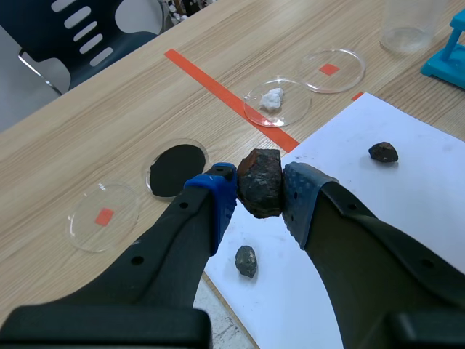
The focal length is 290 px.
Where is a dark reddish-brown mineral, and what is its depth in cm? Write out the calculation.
Pixel: (259, 171)
Opposite edges: (260, 149), (260, 217)
Size in the image = 217 - 149 = 68 px
True size: about 3.6 cm
Depth = focal length * true size / size in the image = 290 * 3.6 / 68 = 15.4 cm
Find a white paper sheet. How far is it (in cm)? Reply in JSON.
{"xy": [283, 307], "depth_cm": 25.4}
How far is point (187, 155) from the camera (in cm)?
37.0
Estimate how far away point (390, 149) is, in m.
0.297
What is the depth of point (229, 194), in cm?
13.5
